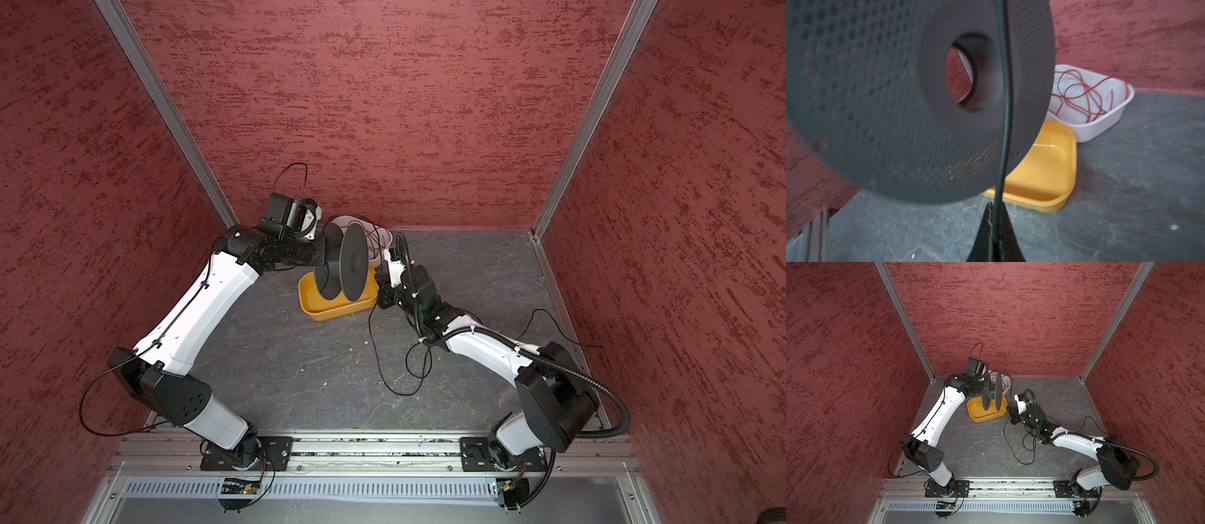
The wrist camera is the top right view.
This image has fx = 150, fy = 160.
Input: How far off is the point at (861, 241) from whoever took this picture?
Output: about 350 millimeters
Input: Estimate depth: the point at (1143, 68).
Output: about 350 millimeters
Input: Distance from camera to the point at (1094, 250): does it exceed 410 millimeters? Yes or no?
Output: no
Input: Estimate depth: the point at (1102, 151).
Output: about 297 millimeters
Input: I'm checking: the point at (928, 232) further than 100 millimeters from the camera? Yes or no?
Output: yes
